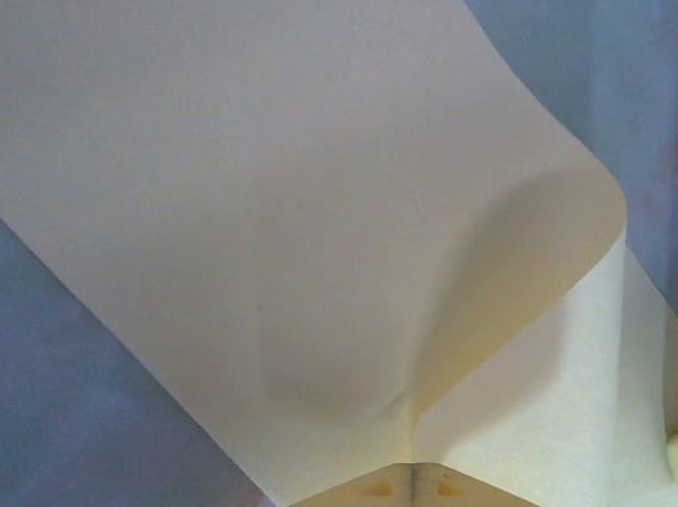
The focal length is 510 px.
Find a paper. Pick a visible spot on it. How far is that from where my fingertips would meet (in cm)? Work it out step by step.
Where the fingertips would meet: at (413, 458), depth ≈ 9.5 cm
Paper: at (311, 200), depth ≈ 9.9 cm
Forward = object depth - fingertip depth = 9.9 - 9.5 = 0.4 cm
Right of the fingertips ≈ -2.0 cm
Down from the fingertips ≈ -4.9 cm
Total distance = √(forward² + right² + down²) = √(0.4² + (-2.0)² + (-4.9)²) = 5.3 cm
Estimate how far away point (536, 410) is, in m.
0.115
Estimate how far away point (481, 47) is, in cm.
11.3
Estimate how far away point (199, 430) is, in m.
0.090
